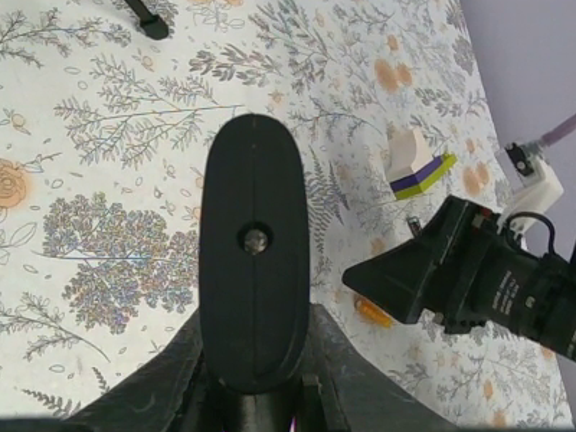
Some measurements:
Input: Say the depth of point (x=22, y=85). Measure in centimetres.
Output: 38 centimetres, roughly.
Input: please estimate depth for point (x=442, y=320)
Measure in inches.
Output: Point (x=442, y=320) sits about 18 inches away.
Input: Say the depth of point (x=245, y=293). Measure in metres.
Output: Maybe 0.08 metres.
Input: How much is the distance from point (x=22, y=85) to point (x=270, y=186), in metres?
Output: Roughly 0.34 metres in a straight line.
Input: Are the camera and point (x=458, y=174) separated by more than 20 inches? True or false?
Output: true
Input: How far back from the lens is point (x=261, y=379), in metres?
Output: 0.08 metres, roughly.
